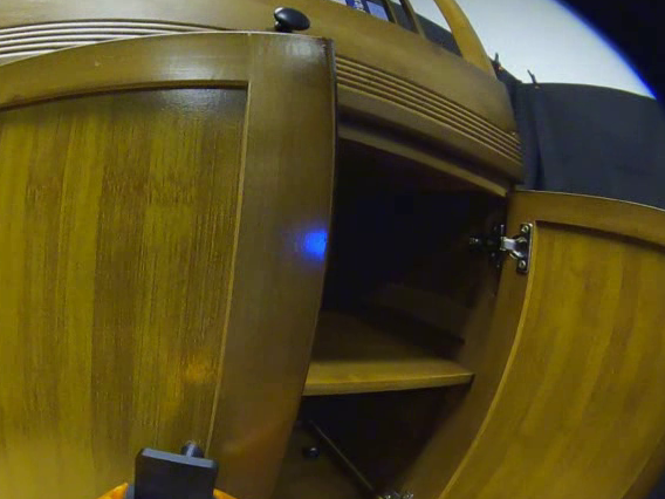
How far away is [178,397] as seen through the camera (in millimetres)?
140

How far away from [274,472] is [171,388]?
0.067 meters

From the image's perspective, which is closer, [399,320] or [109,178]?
[109,178]

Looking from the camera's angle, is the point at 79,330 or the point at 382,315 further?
the point at 382,315

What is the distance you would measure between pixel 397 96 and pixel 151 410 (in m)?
0.293

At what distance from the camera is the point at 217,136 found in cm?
14.1

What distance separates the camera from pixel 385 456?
17.97 inches

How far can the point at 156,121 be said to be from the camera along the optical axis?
0.137 m

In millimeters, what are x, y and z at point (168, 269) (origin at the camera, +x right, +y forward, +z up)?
(-65, 139, -9)

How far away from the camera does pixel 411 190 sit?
0.457 meters

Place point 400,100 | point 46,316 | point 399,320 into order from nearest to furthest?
point 46,316
point 400,100
point 399,320

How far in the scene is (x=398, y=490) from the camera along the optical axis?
40.9 cm

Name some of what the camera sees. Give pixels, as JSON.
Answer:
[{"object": "round knob", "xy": [290, 18]}, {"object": "wooden shoe cabinet", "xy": [192, 6]}]

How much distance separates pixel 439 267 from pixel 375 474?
333mm

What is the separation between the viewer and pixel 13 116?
125 millimetres

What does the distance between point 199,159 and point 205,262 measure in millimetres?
48

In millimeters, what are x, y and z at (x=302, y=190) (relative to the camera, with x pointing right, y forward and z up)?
(-10, 141, 25)

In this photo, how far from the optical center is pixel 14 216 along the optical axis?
0.127 metres
